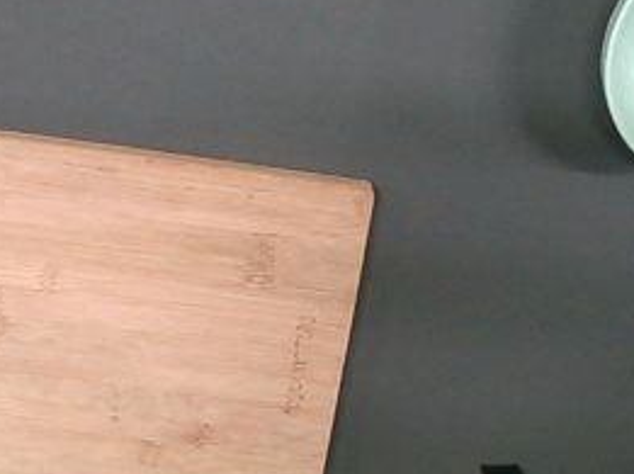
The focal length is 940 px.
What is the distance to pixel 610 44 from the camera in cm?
47.2

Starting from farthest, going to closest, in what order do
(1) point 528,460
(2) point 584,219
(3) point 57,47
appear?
(1) point 528,460 → (2) point 584,219 → (3) point 57,47

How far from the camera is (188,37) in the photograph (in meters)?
0.513

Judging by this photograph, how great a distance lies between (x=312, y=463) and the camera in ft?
1.985

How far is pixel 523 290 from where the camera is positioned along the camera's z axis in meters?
0.578

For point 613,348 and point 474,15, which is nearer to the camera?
point 474,15

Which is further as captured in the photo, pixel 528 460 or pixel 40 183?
pixel 528 460

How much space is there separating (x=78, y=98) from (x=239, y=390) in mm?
201

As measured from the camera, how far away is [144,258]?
547mm

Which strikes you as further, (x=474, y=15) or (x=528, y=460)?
(x=528, y=460)

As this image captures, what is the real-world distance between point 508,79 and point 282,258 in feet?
0.536

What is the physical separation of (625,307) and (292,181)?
22.0 centimetres

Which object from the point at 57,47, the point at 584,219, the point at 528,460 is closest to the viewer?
the point at 57,47

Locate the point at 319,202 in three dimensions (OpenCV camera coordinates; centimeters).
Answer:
(0.1, -2.0, 53.7)

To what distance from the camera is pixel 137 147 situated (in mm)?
535

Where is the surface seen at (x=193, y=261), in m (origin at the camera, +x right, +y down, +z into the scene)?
(-0.073, 0.014, 0.548)

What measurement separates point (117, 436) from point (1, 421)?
0.242ft

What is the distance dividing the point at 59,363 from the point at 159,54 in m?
0.199

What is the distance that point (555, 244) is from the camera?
568 millimetres

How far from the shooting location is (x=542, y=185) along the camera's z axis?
553 millimetres

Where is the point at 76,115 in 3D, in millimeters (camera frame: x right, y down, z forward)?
(-137, -69, 527)

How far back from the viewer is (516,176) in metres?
0.550

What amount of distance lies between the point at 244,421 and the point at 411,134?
0.675 ft
